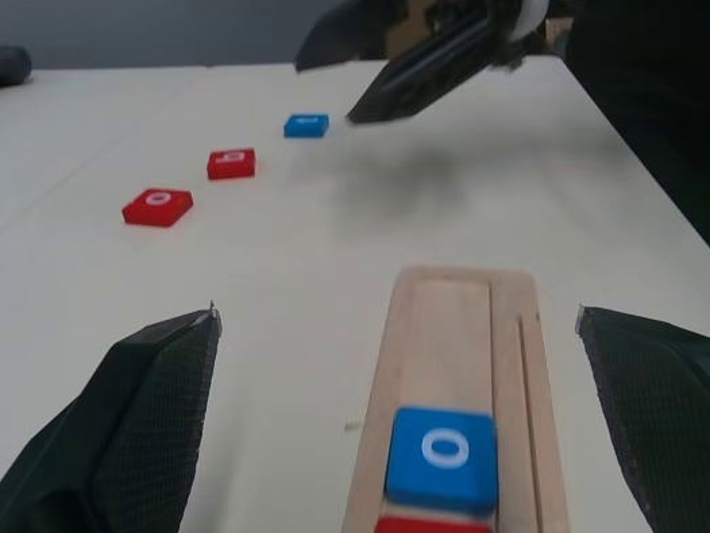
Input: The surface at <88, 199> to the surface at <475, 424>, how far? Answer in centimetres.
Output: 28.6
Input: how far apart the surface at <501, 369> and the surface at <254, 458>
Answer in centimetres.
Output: 8.9
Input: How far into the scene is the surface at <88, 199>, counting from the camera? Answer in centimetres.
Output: 33.4
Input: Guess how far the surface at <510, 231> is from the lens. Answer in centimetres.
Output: 27.3
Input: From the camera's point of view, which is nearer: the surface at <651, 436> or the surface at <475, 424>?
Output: surface at <651, 436>
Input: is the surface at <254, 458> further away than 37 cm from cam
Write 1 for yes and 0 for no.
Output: 0
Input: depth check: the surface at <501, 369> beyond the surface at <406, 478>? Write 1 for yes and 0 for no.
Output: 1
